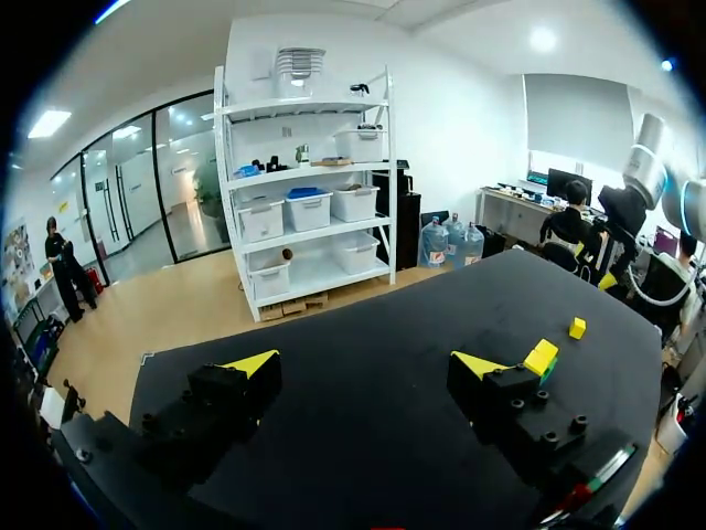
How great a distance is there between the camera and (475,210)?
8.468 ft

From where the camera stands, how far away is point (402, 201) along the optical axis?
1.80 meters

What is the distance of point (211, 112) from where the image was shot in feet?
5.66

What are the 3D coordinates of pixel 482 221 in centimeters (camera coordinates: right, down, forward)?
(149.7, -61.0, 260.9)

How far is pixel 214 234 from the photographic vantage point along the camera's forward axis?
249.0 cm

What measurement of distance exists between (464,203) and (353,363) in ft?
8.62

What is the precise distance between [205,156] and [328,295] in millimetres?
2188

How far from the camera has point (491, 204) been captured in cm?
262.4

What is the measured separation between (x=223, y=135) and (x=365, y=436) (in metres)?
1.49

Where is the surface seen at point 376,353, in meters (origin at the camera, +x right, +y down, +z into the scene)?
(0.021, 0.136, 0.359)

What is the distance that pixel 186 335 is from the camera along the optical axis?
1305 mm

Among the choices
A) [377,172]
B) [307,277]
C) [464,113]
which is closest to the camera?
[307,277]

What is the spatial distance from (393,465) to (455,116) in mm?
2752

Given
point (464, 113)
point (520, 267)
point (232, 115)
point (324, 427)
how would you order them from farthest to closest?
point (464, 113)
point (232, 115)
point (520, 267)
point (324, 427)

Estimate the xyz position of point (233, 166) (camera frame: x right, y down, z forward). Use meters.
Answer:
(-0.974, -0.775, 1.415)

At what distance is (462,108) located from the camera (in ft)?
6.41

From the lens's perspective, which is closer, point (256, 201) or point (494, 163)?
point (256, 201)

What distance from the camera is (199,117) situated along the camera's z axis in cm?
169.4

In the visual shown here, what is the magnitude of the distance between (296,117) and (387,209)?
3.402ft

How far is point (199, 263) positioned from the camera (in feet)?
7.83

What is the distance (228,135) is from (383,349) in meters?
1.75

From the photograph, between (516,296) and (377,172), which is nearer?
(516,296)

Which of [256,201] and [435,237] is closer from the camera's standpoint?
[256,201]
